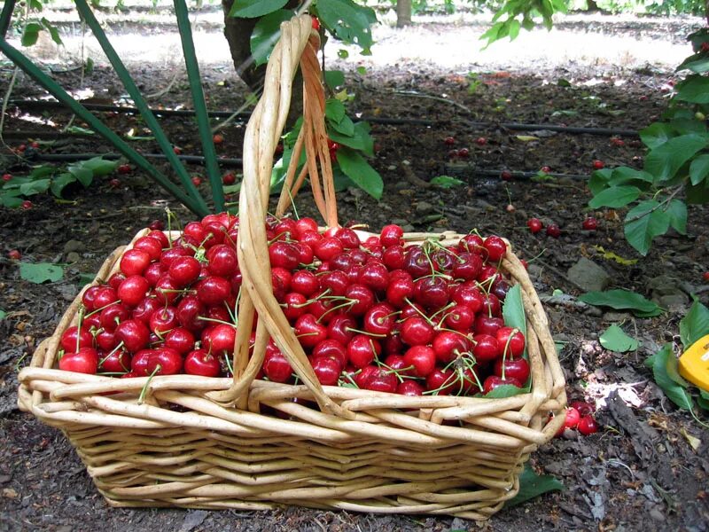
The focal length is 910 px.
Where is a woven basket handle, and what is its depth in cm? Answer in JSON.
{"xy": [259, 199], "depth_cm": 61.0}
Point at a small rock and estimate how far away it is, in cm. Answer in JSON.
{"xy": [588, 276], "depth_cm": 101.4}
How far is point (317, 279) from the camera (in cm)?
72.1
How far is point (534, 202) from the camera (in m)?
1.223
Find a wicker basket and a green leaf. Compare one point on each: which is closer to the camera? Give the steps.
Wicker basket: at (302, 437), depth ≈ 64.3 cm
Green leaf: at (621, 301), depth ≈ 95.0 cm
Comparison: 64.3 < 95.0
Closer: wicker basket
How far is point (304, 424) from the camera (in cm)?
63.7
